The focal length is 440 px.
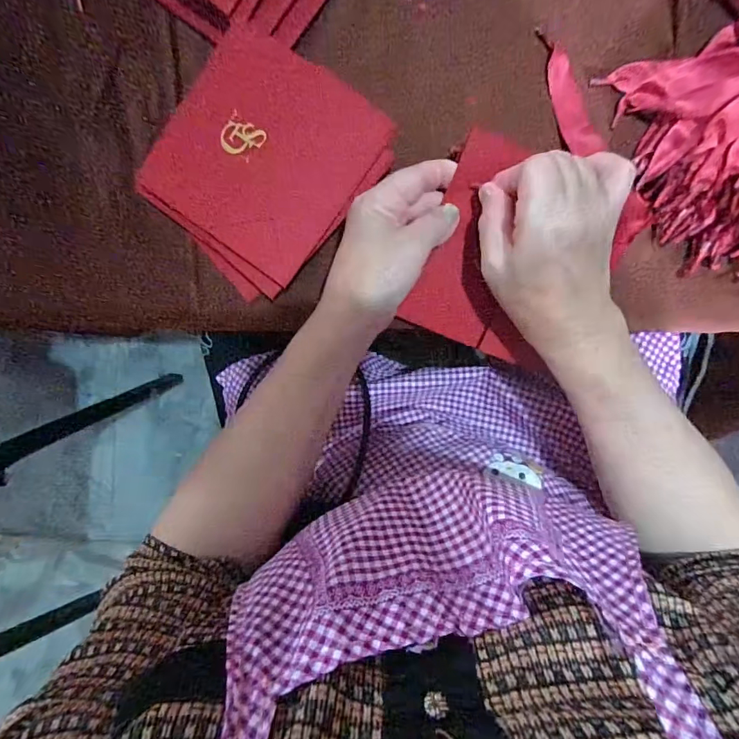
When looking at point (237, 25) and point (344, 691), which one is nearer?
point (344, 691)

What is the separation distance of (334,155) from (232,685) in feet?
1.051

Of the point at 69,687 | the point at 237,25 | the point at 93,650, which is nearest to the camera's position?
the point at 69,687

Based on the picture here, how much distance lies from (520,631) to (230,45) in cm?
40.8

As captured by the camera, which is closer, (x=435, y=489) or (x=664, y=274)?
(x=435, y=489)

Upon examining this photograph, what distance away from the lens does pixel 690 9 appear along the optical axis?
0.326 metres

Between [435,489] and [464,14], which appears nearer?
[435,489]

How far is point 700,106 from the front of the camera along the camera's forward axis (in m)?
0.307

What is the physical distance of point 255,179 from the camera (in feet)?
1.068

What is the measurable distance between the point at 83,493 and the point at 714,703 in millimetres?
1015

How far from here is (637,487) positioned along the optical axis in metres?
0.288

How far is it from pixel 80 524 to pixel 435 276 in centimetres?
94.1

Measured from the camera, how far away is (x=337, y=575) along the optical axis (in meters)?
0.219

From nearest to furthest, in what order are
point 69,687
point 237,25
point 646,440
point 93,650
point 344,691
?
point 344,691 < point 69,687 < point 93,650 < point 646,440 < point 237,25

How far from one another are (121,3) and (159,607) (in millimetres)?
445

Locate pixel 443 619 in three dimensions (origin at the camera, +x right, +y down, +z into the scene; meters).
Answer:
(0.034, 0.116, 0.206)

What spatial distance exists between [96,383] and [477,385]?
0.786m

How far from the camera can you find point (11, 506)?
0.869 meters

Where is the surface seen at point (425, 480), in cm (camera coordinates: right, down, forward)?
(3.6, 7.2, 28.7)

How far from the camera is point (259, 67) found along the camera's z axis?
32.0 centimetres

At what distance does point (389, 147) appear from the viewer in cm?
32.6

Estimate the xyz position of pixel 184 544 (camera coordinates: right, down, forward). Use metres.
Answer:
(-0.119, 0.112, 0.285)

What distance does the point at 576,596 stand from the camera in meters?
0.209
